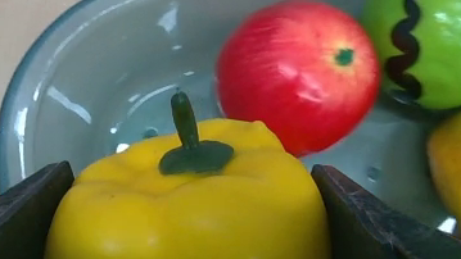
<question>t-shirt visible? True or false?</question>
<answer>False</answer>
<question>how much distance between gripper fingers and the yellow pepper seen at column 190, row 254
Tell me briefly.</question>
<answer>About 51 mm.</answer>
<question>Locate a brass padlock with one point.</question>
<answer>I don't see a brass padlock.</answer>
